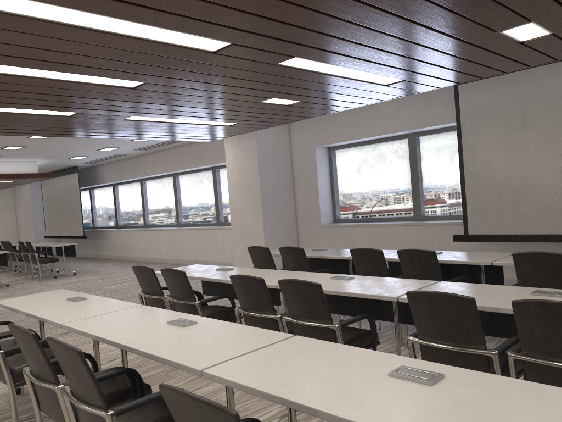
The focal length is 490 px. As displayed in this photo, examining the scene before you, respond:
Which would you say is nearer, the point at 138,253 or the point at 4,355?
the point at 4,355

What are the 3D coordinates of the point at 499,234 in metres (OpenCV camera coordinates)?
(2.69, 0.29, 6.01)

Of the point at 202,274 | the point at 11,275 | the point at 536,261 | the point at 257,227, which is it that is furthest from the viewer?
the point at 11,275

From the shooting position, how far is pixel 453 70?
4286 mm

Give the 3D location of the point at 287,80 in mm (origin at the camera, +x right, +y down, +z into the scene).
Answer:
(59, -1117, 4164)

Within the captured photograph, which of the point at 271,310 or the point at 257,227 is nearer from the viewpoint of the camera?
the point at 271,310

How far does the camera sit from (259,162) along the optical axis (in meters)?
8.69

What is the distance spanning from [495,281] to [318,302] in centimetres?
242

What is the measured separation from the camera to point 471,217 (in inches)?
246

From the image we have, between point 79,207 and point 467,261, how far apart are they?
13.1m

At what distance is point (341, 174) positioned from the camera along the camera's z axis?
8999mm

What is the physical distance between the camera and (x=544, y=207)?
18.4ft

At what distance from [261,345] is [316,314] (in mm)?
912

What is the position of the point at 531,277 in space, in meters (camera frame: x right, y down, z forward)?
(1.86, 0.49, 3.61)

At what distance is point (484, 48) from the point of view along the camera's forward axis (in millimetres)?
3693

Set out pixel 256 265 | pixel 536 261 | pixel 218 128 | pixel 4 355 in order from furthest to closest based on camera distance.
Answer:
pixel 218 128
pixel 256 265
pixel 536 261
pixel 4 355

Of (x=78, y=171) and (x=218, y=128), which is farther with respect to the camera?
(x=78, y=171)

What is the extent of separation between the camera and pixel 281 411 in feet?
11.1

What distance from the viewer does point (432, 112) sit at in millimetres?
7189

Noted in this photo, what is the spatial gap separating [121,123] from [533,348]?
15.7 feet

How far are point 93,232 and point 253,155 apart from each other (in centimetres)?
916

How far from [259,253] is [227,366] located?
11.9 feet

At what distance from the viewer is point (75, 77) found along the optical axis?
11.8 ft
